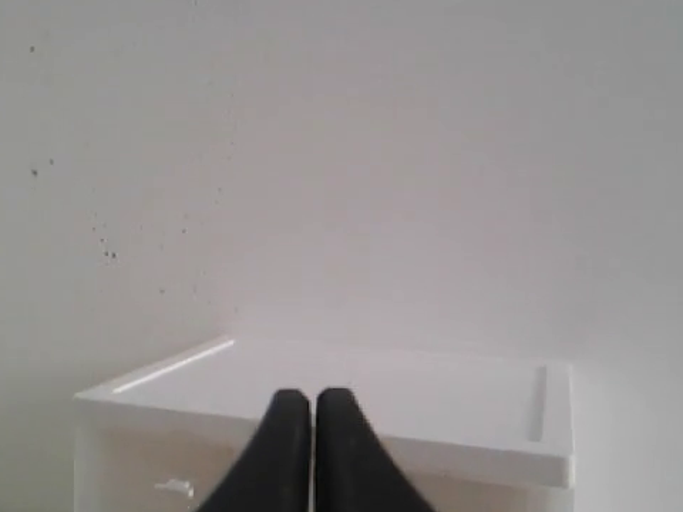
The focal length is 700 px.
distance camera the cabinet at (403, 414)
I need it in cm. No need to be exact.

Approx. 51 cm.

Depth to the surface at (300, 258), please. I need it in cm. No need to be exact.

Approx. 74 cm.

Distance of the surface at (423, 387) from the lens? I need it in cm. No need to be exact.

Approx. 59 cm.

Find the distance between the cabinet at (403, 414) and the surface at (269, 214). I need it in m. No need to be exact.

Approx. 0.31 m.

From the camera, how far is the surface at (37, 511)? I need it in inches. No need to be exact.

Approx. 34 in.

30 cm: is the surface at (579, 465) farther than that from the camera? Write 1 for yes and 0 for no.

1

